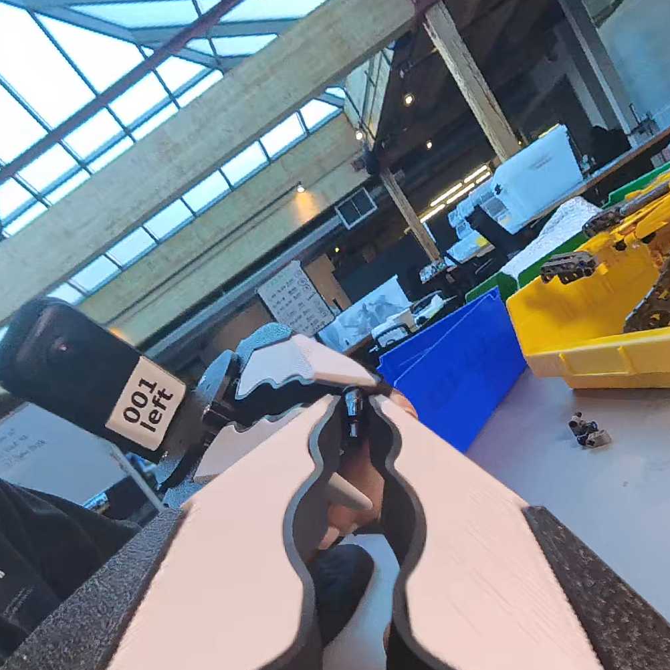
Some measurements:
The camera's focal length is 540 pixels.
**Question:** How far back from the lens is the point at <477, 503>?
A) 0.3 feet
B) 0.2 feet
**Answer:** A

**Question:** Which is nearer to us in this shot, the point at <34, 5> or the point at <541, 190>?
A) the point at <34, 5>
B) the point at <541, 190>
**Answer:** B

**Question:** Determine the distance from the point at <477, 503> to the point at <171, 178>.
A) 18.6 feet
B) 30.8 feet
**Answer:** A

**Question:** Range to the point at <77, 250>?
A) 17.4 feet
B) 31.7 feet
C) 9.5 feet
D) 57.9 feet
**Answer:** A

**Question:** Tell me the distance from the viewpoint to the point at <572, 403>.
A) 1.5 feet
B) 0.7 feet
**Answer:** A

